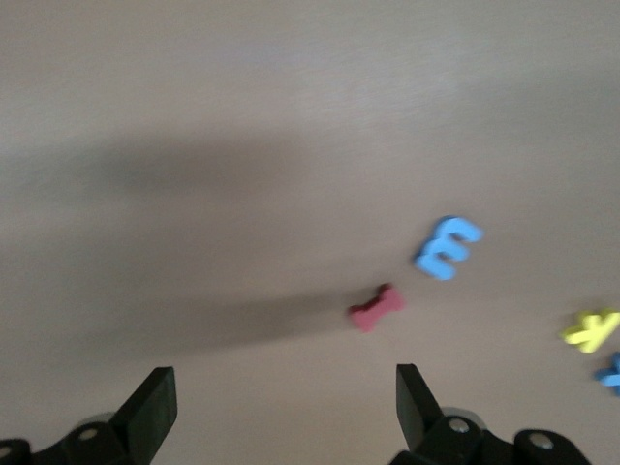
### Depth reading at point (352, 196)? Measure in centimeters. Return JSON.
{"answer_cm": 21}

### Estimate depth: point (579, 70). Measure in centimeters. Return JSON.
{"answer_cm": 20}

### Less than 40 centimeters between the lens and point (348, 203)? Return JSON.
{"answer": true}

### From where this photo was taken, how far away is point (501, 167)? Measure in centimeters. Return JSON.
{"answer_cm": 21}

### Estimate how far from the lens point (79, 103) is. Measure in centimeters. Return JSON.
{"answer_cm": 19}

### Quick one: depth of point (241, 345)? Measure in centimeters. Return JSON.
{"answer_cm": 23}

### How far from the camera would you say point (115, 123) is? Measure in centimeters. Return JSON.
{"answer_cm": 19}

